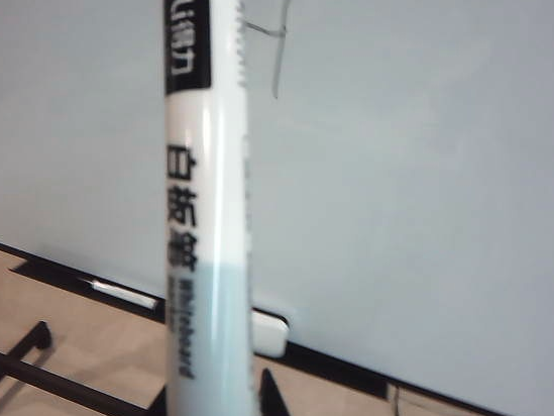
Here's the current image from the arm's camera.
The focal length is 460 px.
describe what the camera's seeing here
A blurry close-up of a white marker with black Chinese text and the word "Whiteboard", held in front of a whiteboard with a black lower edge and a small stroke drawn near the top.
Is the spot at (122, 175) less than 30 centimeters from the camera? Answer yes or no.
no
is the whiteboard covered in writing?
No, it's mostly blank with just a few thin dark strokes near the top.
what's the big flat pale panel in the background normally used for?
Writing and drawing with erasable markers
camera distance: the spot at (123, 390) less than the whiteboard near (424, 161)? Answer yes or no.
no
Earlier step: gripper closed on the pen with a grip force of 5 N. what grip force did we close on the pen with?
The grip force was 5 N.
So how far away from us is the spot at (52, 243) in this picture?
Around 70.7 centimeters.
